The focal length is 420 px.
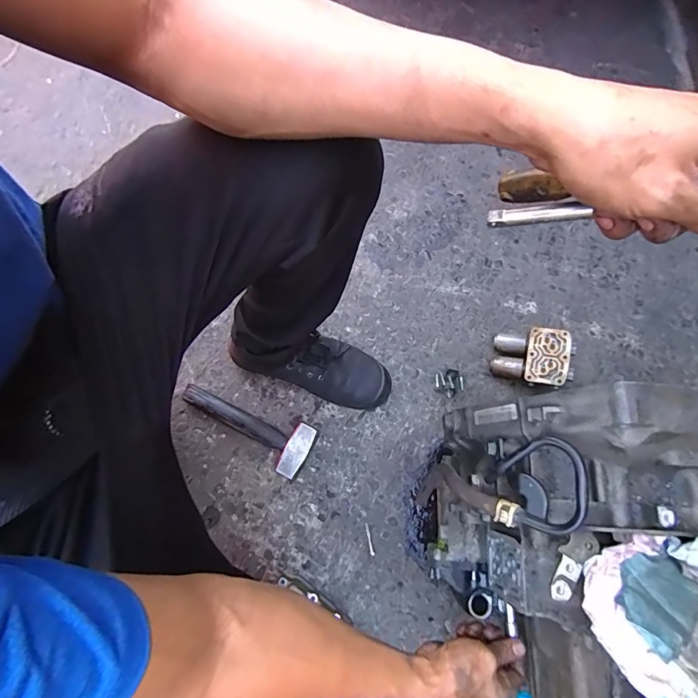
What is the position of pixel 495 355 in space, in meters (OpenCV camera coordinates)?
(0.274, 0.012, 0.782)

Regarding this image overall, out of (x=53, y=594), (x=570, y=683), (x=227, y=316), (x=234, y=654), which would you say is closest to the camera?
(x=53, y=594)

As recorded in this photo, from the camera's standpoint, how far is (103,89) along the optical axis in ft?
3.002

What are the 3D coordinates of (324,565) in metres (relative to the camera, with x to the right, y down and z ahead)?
(-0.040, 0.351, 0.676)

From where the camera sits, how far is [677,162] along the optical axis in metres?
0.210

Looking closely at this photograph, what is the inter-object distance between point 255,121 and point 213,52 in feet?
0.135

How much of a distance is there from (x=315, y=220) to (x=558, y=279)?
66.8cm

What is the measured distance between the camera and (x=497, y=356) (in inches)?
29.70

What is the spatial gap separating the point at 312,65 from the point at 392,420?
59.7cm

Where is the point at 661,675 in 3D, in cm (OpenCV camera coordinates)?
(24.3, 25.3, 32.3)

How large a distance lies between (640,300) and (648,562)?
2.029 ft

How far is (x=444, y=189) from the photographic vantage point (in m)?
0.893

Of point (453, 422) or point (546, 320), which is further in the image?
point (546, 320)

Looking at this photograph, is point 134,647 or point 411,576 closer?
point 134,647

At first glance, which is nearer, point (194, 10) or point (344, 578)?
point (194, 10)

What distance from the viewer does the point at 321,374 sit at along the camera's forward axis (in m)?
0.687

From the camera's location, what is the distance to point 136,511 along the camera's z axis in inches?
17.37

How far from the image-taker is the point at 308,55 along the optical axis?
23.2 centimetres

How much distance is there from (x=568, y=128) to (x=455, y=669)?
20.27 inches

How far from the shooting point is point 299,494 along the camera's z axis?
27.90 inches

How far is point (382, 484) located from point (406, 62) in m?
0.626

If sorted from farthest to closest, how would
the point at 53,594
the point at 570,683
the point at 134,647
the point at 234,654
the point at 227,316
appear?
the point at 227,316 → the point at 570,683 → the point at 234,654 → the point at 134,647 → the point at 53,594

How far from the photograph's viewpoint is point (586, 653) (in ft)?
1.312
